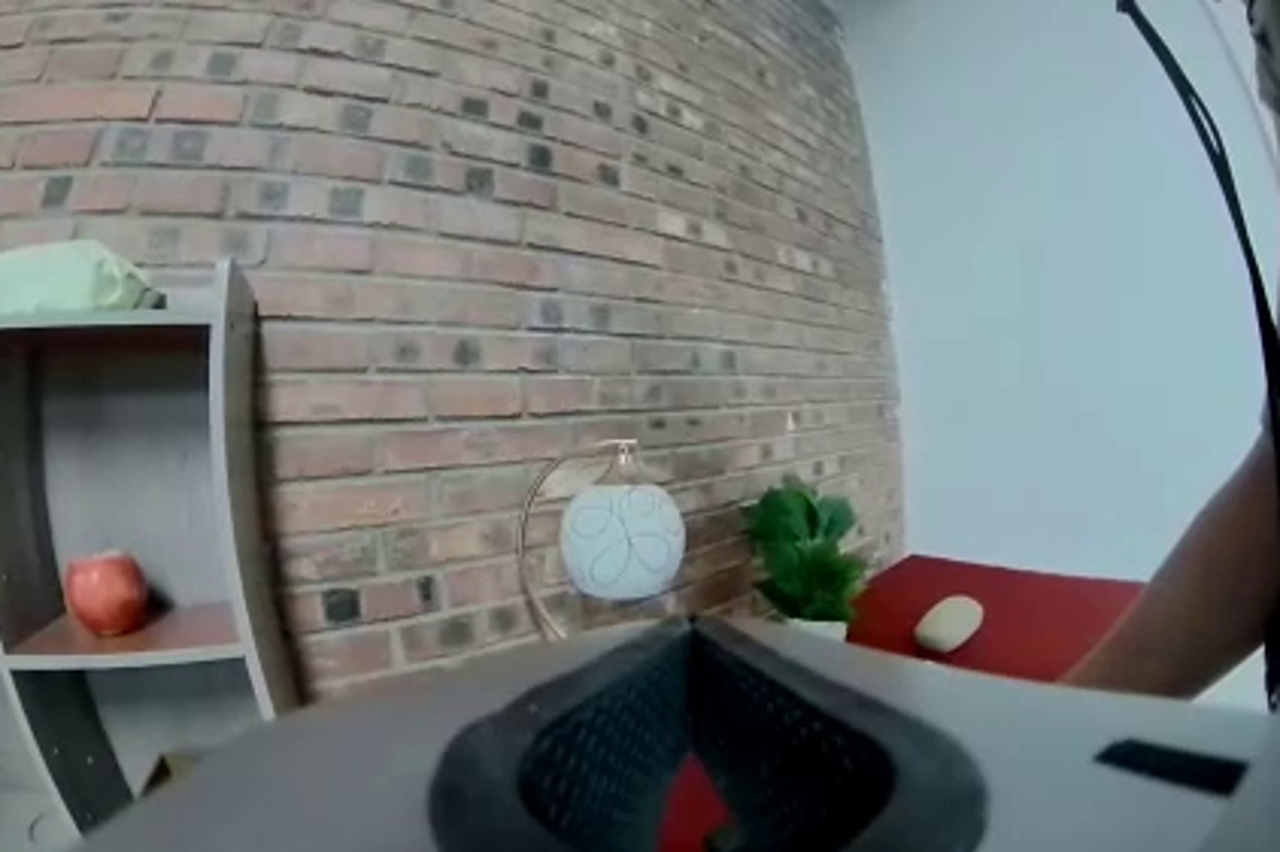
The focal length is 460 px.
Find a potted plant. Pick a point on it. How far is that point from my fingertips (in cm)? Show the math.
Where the fingertips would meet: pixel (709, 601), depth ≈ 11.0 cm
Potted plant: pixel (796, 532), depth ≈ 71.8 cm
Forward = object depth - fingertip depth = 71.8 - 11.0 = 60.8 cm
Right of the fingertips ≈ 18.5 cm
Down from the fingertips ≈ 17.7 cm
Distance = √(forward² + right² + down²) = √(60.8² + 18.5² + 17.7²) = 66.0 cm
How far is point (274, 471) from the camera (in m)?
0.398
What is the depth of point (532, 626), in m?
0.567
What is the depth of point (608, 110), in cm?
70.3
